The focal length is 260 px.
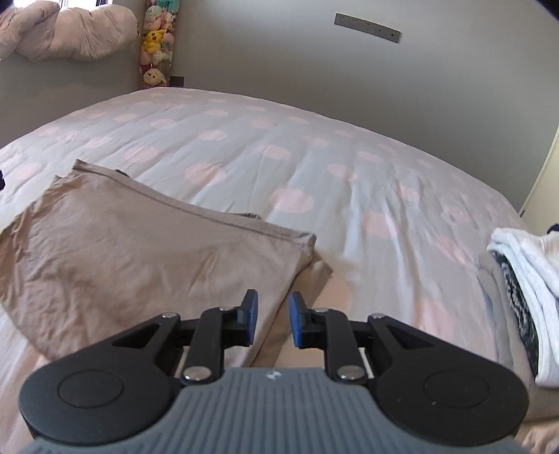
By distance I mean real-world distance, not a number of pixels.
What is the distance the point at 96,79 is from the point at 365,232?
1998 mm

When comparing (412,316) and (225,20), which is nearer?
(412,316)

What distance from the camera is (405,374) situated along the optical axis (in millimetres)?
53

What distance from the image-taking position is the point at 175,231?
0.310m

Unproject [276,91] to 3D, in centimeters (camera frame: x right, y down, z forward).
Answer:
(0.6, -100.9, 164.4)

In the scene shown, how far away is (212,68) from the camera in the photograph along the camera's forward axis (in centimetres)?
166.7

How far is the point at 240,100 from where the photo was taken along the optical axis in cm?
91.7

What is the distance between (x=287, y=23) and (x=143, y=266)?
1840mm

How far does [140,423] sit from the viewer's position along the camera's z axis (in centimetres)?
3.7

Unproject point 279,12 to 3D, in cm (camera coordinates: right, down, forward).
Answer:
(2.5, -152.0, 130.4)

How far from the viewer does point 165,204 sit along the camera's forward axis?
34.9 centimetres

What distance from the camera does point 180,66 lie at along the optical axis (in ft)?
5.630

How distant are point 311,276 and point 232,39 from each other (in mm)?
1940

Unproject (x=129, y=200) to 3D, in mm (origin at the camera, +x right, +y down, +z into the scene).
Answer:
(-213, -50, 336)

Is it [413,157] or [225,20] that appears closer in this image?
[413,157]

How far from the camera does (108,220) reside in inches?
11.18

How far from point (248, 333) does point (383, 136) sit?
1.024 metres

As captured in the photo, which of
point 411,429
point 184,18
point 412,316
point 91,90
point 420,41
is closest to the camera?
point 411,429

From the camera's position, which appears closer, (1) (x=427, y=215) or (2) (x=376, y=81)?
(1) (x=427, y=215)

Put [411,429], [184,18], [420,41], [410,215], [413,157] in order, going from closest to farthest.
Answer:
[411,429], [410,215], [413,157], [420,41], [184,18]

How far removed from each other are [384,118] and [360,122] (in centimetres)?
17.4

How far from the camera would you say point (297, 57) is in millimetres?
1470

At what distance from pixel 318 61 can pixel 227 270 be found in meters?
1.711
